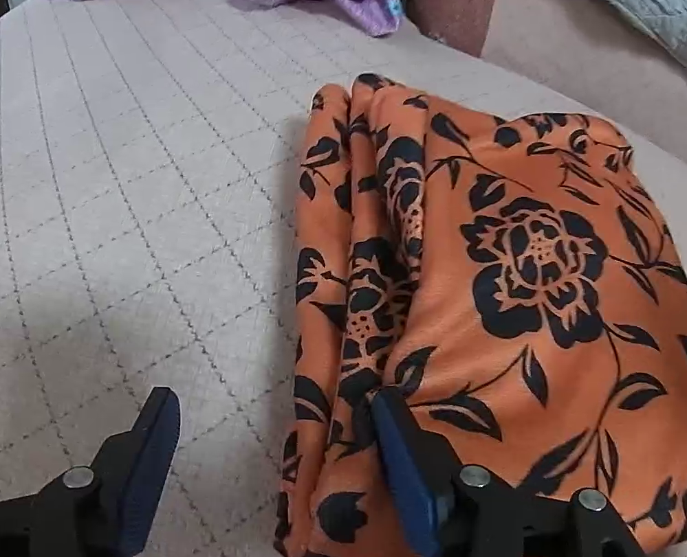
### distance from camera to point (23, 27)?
roughly 0.303 meters

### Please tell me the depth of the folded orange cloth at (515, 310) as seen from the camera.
roughly 0.140 meters

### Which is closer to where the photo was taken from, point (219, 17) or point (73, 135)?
point (73, 135)

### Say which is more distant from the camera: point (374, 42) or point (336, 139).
point (374, 42)

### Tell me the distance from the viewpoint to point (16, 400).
roughly 0.126 meters

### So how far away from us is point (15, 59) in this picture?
roughly 0.265 meters

